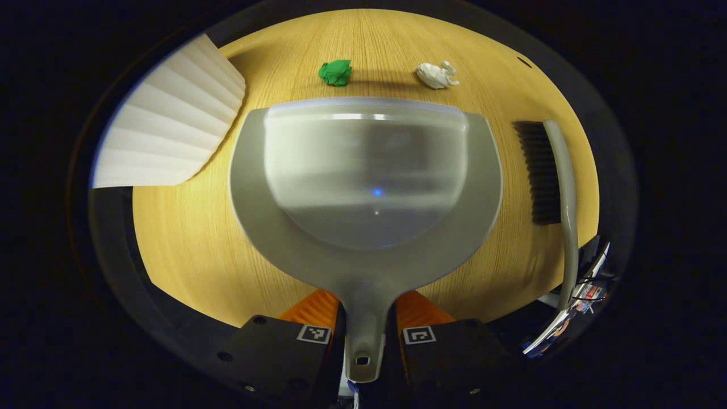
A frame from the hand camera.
Could you estimate how far the spot at (429, 235) is from the camera? No need to be exact. Write numbers in words.
=> fourteen centimetres
Tell me the distance from the viewpoint to the grey dustpan located at (363, 227). No need to be exact. Write numbers in words.
=> fifteen centimetres
Give the depth of the spot at (463, 286) relative to the camera. No need to be exact. Write numbers in words.
=> sixteen centimetres
Any idea how far the spot at (429, 235) is from the grey dustpan located at (363, 227)? No need to be exact. Write numbers in words.
=> six centimetres
What's the depth to the spot at (382, 120)? No need to be exact. Write numbers in words.
=> thirteen centimetres
What is the distance between the camera and the spot at (433, 297)? No need to be exact. Write numbers in words.
=> sixteen centimetres
please estimate depth for the spot at (278, 188)
No need to be exact. Write numbers in words.
=> fourteen centimetres
